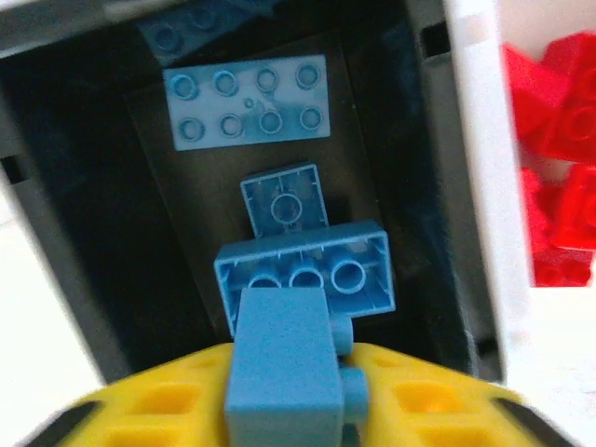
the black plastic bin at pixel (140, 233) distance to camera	14.5 cm
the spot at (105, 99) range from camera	14.4 cm
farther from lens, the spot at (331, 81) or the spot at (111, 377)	The spot at (331, 81)
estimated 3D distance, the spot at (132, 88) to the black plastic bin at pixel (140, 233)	6.2 cm
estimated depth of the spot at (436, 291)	12.5 cm
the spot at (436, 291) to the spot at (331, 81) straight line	9.8 cm
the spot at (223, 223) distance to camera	17.6 cm
